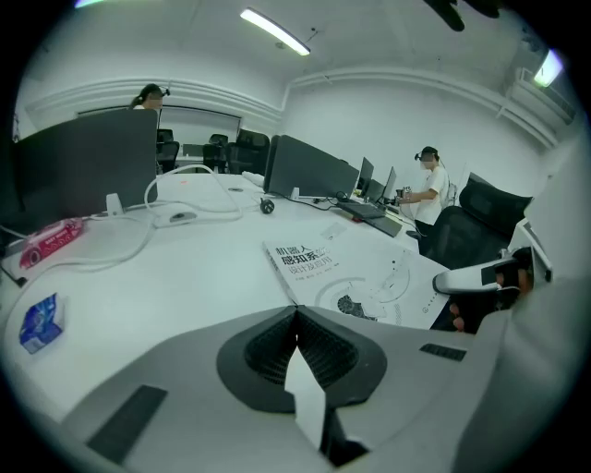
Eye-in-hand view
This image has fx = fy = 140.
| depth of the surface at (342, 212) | 0.685 m |
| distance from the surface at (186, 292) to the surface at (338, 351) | 0.178 m |
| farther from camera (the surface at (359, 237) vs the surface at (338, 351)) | The surface at (359, 237) |
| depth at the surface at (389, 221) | 0.746 m |
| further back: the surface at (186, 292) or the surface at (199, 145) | The surface at (199, 145) |
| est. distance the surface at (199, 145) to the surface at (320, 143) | 2.508 m |
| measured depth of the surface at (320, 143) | 2.511 m |
